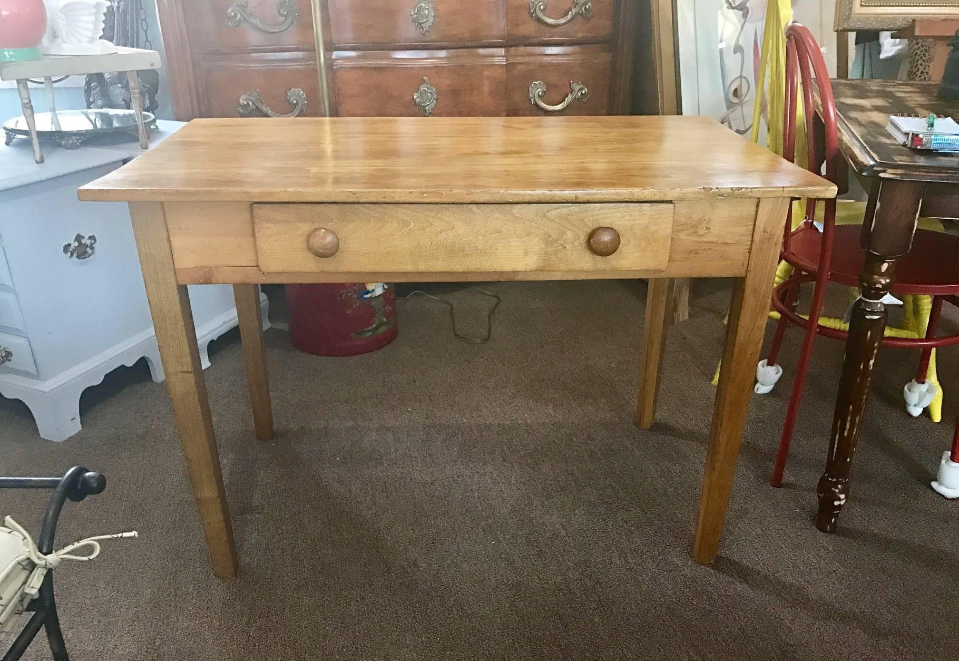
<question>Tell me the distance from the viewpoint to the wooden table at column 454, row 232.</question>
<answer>roughly 1.46 m</answer>
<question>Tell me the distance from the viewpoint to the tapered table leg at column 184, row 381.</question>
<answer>roughly 1.56 m</answer>
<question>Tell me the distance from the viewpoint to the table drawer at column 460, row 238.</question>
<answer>roughly 1.46 m</answer>
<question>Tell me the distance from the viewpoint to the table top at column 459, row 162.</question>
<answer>roughly 1.56 m</answer>
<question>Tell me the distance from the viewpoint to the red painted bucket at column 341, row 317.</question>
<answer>roughly 2.52 m</answer>
